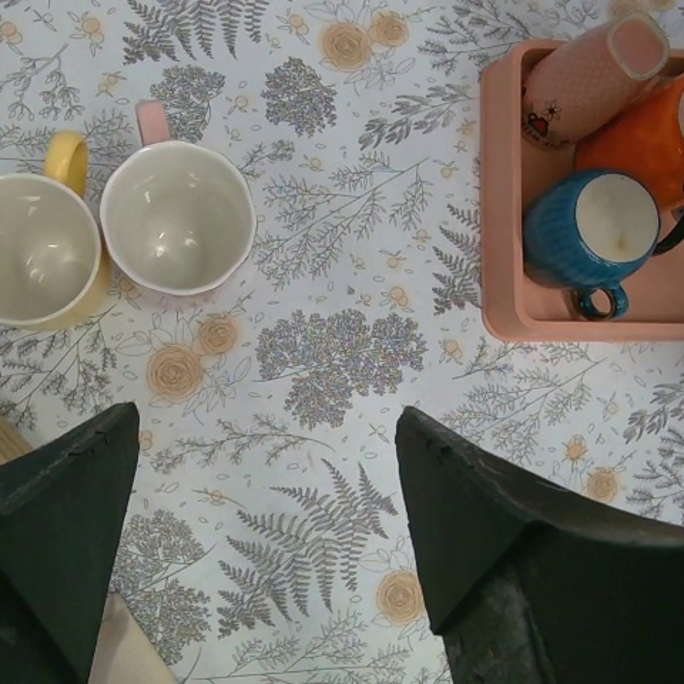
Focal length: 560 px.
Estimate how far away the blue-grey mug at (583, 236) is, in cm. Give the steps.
Real size ≈ 8.3 cm
Edge pixels: (527, 211), (643, 263)
Size in the image = √((643 - 527)² + (263 - 211)²) = 127 px
Distance = focal length · real size / size in the image = 560 · 8.3 / 127 = 36.6 cm
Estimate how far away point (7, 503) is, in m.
0.081
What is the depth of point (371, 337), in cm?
42.3
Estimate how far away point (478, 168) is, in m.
0.447
